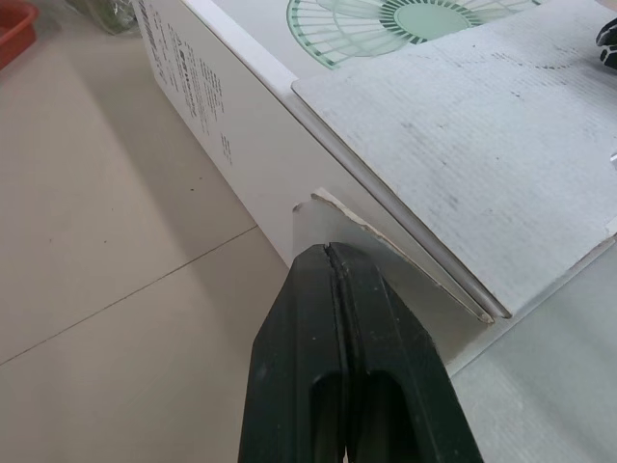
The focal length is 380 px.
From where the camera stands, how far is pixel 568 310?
16.2cm

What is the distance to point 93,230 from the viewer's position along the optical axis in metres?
0.17

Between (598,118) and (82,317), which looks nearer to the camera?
(598,118)

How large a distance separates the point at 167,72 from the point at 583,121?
0.633 ft

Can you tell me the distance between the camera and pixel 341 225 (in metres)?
0.10

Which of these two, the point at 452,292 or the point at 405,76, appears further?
the point at 405,76

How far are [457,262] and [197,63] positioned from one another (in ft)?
0.44

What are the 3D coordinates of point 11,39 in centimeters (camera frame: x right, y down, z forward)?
(-20.9, -13.3, 26.1)

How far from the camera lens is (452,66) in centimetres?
12.3

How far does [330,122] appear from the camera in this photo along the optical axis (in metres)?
0.10

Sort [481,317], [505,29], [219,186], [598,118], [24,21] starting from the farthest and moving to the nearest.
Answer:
[24,21] → [219,186] → [505,29] → [598,118] → [481,317]

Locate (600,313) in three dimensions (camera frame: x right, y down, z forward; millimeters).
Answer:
(125, 36, 163)

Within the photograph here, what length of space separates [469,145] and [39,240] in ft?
0.59

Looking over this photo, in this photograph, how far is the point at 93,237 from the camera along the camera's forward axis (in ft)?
0.56

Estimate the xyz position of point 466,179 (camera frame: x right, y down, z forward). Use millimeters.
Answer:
(38, -12, 93)

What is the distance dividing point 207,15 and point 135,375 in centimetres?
13.3

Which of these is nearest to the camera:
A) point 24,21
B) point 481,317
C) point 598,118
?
point 481,317

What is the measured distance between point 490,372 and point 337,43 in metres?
0.13

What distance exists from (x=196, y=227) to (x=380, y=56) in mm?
109

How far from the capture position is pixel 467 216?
0.282 feet

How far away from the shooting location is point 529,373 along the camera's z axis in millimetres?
144

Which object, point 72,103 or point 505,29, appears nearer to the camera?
point 505,29

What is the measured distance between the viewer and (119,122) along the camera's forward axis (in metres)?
0.22
